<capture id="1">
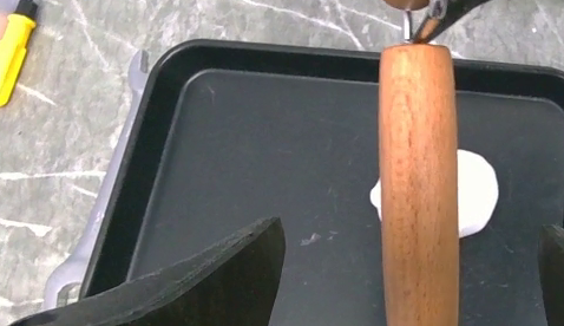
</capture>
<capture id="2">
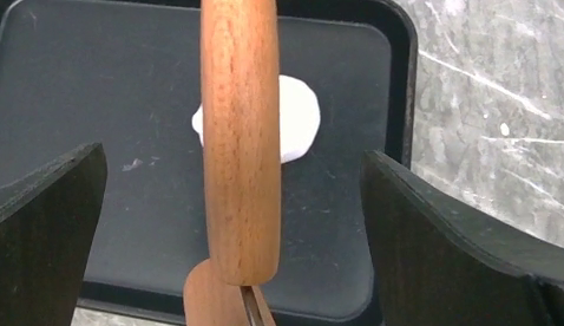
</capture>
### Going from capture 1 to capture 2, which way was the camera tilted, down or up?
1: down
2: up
1

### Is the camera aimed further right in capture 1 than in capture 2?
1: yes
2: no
2

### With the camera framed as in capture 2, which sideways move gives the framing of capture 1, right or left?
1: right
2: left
2

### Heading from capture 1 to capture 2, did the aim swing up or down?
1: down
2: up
1

